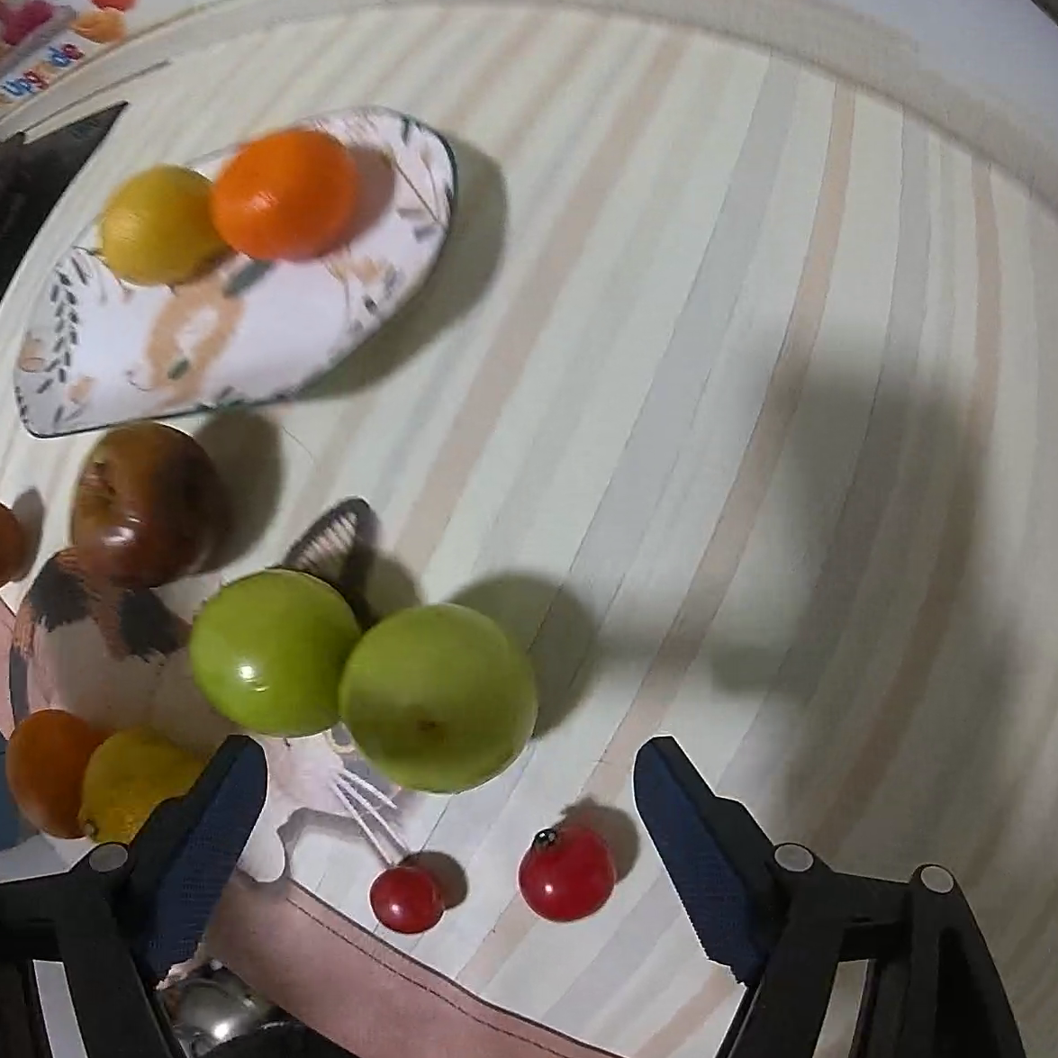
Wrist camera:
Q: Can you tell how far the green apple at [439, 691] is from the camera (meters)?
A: roughly 0.131 meters
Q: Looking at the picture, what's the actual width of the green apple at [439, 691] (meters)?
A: roughly 0.050 meters
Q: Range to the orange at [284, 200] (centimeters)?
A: roughly 16.3 centimeters
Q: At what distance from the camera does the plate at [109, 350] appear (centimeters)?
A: roughly 24.2 centimeters
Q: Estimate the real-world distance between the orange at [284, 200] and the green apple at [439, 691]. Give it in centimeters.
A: roughly 18.4 centimeters
